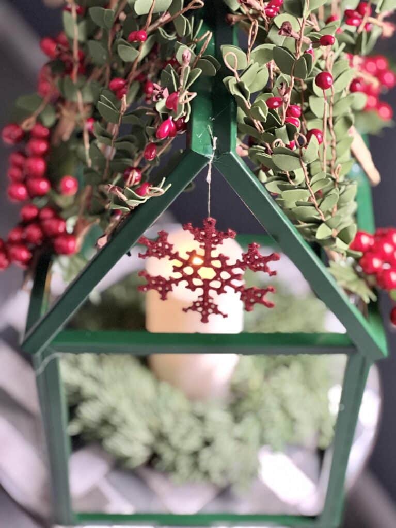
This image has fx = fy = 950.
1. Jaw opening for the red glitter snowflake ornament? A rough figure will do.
89 millimetres
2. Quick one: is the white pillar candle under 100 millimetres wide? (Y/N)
Y
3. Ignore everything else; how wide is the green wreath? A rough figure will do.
203 millimetres
